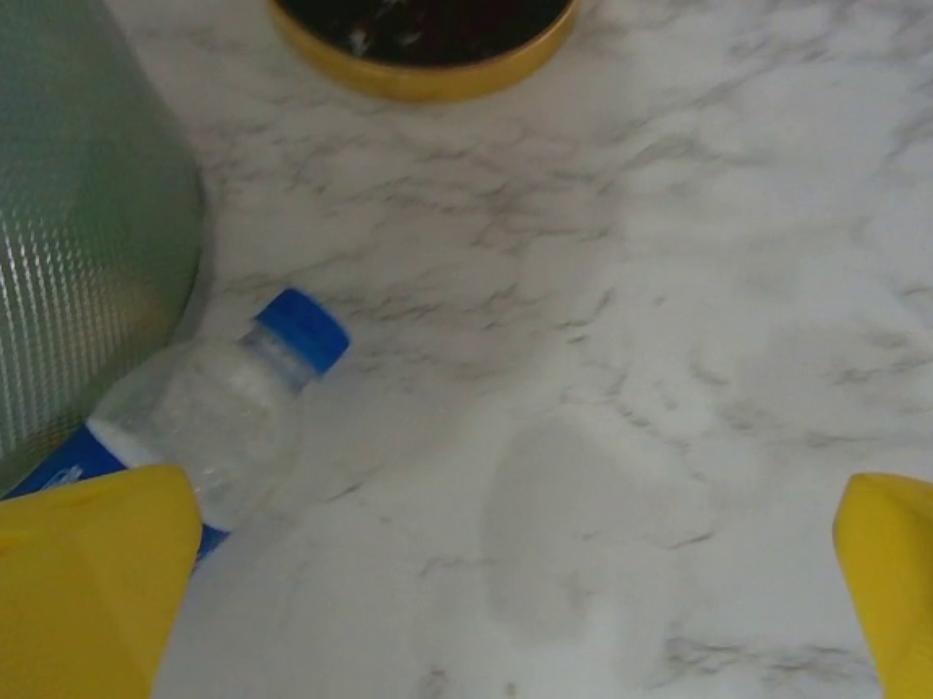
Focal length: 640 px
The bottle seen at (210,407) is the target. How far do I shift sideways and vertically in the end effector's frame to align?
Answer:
left by 9.5 centimetres, down by 5.0 centimetres
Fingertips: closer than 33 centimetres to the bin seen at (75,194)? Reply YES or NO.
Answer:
YES
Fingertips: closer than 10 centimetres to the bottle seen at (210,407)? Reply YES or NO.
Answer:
NO
